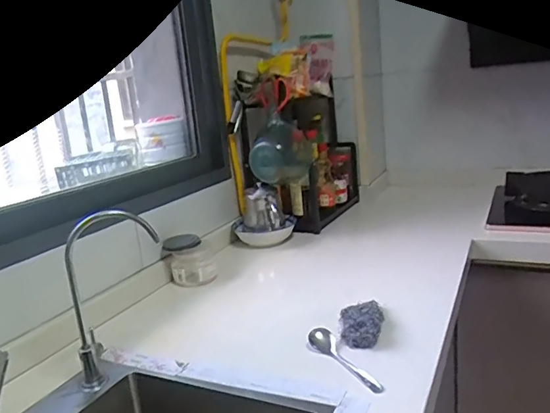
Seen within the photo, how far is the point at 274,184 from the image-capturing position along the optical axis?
123.6 cm

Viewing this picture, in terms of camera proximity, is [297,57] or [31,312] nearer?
[31,312]

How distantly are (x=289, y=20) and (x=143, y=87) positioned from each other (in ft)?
1.557

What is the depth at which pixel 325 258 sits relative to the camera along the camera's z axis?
4.475ft

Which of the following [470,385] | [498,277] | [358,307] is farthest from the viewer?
[470,385]

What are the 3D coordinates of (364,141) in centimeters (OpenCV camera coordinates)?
(29.3, -21.4, 157.6)

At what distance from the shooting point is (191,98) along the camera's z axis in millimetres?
1207

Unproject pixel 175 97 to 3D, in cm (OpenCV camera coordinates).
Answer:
(-25.4, -28.1, 123.9)

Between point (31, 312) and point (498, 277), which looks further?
point (498, 277)

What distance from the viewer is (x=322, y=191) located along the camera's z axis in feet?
4.736

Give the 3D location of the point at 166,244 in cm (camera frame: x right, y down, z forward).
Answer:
(-23.6, 8.3, 104.5)

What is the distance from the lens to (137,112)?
1447 mm

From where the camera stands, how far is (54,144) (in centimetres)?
170.0

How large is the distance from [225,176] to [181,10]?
0.417 m

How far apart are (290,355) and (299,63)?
814 millimetres

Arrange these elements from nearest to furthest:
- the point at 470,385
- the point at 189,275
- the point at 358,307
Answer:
the point at 358,307, the point at 189,275, the point at 470,385

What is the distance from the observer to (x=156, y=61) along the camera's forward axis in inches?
52.90

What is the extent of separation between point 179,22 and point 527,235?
3.124 feet

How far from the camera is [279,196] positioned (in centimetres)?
130.9

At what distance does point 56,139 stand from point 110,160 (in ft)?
1.864

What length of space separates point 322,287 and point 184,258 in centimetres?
45.6

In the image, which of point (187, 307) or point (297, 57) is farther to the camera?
point (297, 57)

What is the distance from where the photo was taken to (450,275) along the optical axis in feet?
4.082
